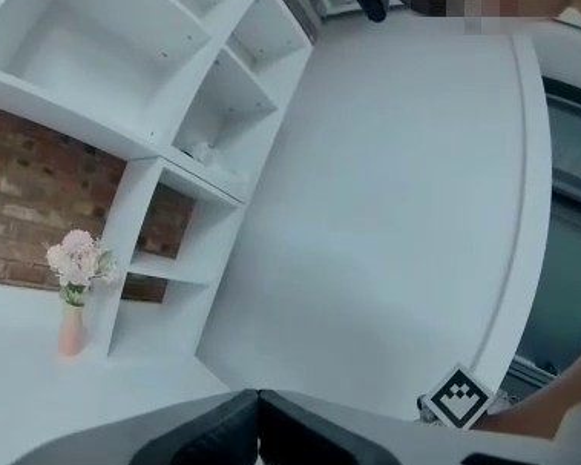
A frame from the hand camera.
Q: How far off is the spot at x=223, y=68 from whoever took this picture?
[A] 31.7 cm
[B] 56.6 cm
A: B
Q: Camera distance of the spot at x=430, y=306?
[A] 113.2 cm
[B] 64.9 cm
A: B
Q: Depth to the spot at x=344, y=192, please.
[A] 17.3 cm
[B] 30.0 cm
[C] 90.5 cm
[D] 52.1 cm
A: C
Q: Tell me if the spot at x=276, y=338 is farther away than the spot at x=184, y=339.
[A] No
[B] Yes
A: B
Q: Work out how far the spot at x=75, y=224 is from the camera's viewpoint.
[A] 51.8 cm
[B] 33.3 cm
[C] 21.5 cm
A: A
